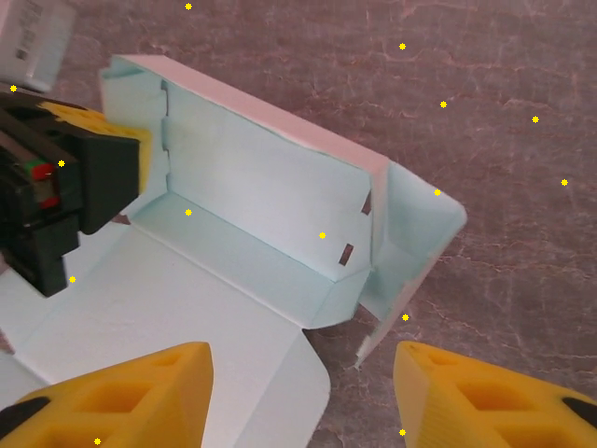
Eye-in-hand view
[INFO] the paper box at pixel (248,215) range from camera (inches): 10.0
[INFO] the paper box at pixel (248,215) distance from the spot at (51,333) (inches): 5.5
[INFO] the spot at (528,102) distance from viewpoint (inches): 12.7
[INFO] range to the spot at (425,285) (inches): 10.9
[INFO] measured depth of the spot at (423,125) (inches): 12.6
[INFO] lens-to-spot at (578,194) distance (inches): 11.5
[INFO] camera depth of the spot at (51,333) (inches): 8.6
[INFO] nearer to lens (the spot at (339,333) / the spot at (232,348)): spot at (232,348)
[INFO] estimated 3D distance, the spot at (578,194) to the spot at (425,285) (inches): 5.8
